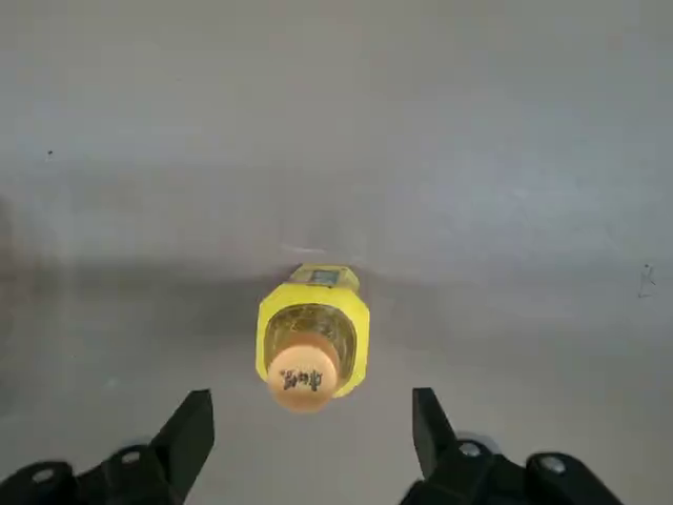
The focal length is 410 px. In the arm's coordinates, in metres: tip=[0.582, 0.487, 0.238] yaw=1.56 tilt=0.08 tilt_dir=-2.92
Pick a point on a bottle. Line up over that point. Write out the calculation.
Bottle: pixel (312, 345)
Going straight down, the gripper lands at: (316, 391)
Gap right in the image ≈ -0.001 m
Gap up in the image ≈ 0.018 m
Image right, in the arm's axes = (cos(yaw), sin(yaw)) = (cos(1.56), sin(1.56)) = (0.011, 1.000)
Image up, in the arm's axes = (-sin(yaw), cos(yaw)) = (-1.000, 0.011)
Move = gap right · image right + gap up · image up = -0.001 · (0.011, 1.000) + 0.018 · (-1.000, 0.011) = (-0.018, -0.001) m
Target = tip + move = (0.582, 0.487) + (-0.018, -0.001) = (0.564, 0.486) m
Distance to move = √((-0.018)² + (-0.001)²) = 0.018 m
Lined up to begin with (within 0.02 m)? 0.018 < 0.02, so yes
